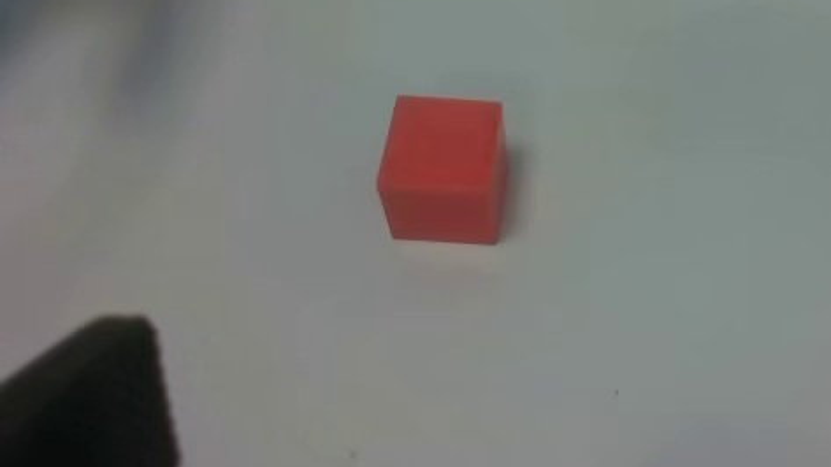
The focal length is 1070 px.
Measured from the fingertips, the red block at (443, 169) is 21.9 centimeters away.
